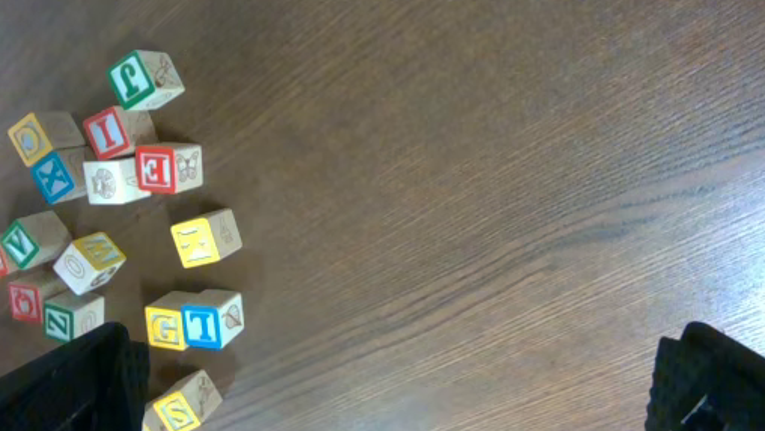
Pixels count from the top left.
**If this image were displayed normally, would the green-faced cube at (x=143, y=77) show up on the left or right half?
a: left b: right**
a

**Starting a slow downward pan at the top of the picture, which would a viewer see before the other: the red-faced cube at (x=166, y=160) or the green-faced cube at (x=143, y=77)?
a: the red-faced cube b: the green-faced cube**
b

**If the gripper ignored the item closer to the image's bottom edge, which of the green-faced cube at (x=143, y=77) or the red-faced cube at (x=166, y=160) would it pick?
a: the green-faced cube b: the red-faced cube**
a

